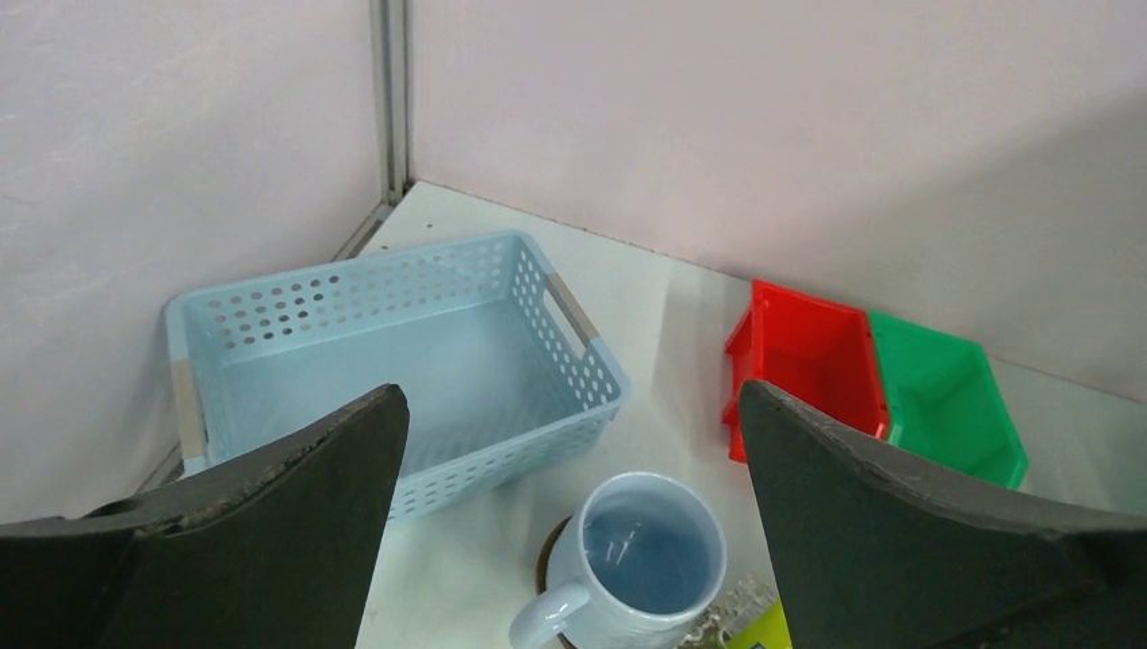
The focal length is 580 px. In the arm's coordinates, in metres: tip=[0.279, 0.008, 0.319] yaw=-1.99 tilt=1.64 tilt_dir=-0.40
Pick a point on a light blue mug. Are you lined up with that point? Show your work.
Light blue mug: at (639, 557)
Going straight down, the gripper lands: below the image
Error right in the image ~ 0.098 m
Error up in the image ~ 0.082 m
Image right, in the arm's axes = (cos(yaw), sin(yaw)) = (cos(-1.99), sin(-1.99)) = (-0.407, -0.913)
Image up, in the arm's axes = (-sin(yaw), cos(yaw)) = (0.913, -0.407)
Move = error right * image right + error up * image up = 0.098 * (-0.407, -0.913) + 0.082 * (0.913, -0.407) = (0.035, -0.123) m
Target = tip + move = (0.279, 0.008) + (0.035, -0.123) = (0.314, -0.115) m
Distance to move = sqrt(0.035**2 + (-0.123)**2) = 0.128 m
Lined up (within 0.02 m)? 0.128 >= 0.02, so no
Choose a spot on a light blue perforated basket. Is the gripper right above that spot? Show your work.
Light blue perforated basket: at (436, 318)
Going straight down, the gripper lands: below the image
Error right in the image ~ -0.084 m
Error up in the image ~ 0.316 m
Image right, in the arm's axes = (cos(yaw), sin(yaw)) = (cos(-1.99), sin(-1.99)) = (-0.407, -0.913)
Image up, in the arm's axes = (-sin(yaw), cos(yaw)) = (0.913, -0.407)
Move = error right * image right + error up * image up = -0.084 * (-0.407, -0.913) + 0.316 * (0.913, -0.407) = (0.323, -0.052) m
Target = tip + move = (0.279, 0.008) + (0.323, -0.052) = (0.602, -0.044) m
Distance to move = sqrt(0.323**2 + (-0.052)**2) = 0.327 m
Lined up (within 0.02 m)? 0.327 >= 0.02, so no
